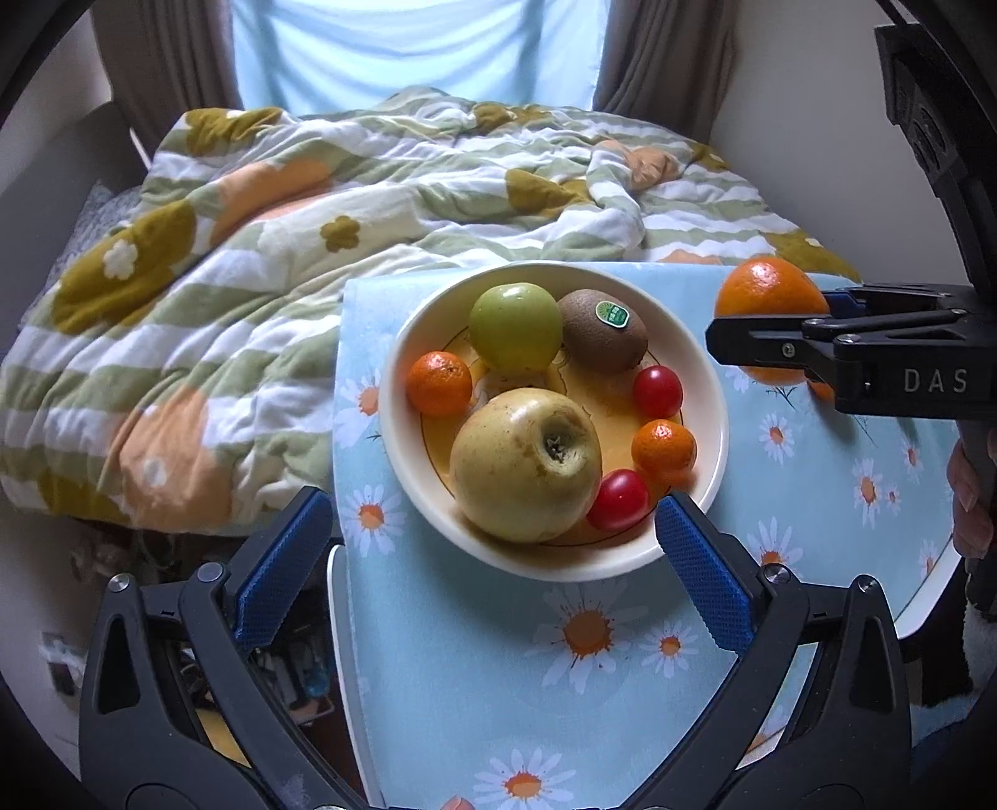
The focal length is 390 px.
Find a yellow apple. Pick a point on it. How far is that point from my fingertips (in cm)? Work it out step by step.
Where the fingertips would meet: at (495, 481), depth: about 13.1 cm
Yellow apple: at (527, 465), depth: about 14.5 cm
Forward = object depth - fingertip depth = 14.5 - 13.1 = 1.4 cm
Right of the fingertips: about 1.2 cm
Down from the fingertips: about -0.3 cm
Total distance = sqrt(forward^2 + right^2 + down^2) = sqrt(1.4^2 + 1.2^2 + (-0.3)^2) = 1.9 cm
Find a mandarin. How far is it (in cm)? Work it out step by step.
Pixel: (440, 384)
Edge pixels: (404, 385), (473, 385)
Span in pixels = 473 - 404 = 69 px
Physical span: about 3.6 cm
Depth = focal length * physical span / span in pixels = 390 * 3.6 / 69 = 20.3 cm
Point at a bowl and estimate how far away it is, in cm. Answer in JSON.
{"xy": [708, 374], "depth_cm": 21.6}
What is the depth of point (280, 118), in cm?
59.2
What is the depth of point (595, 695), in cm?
14.5
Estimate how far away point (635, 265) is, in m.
0.319
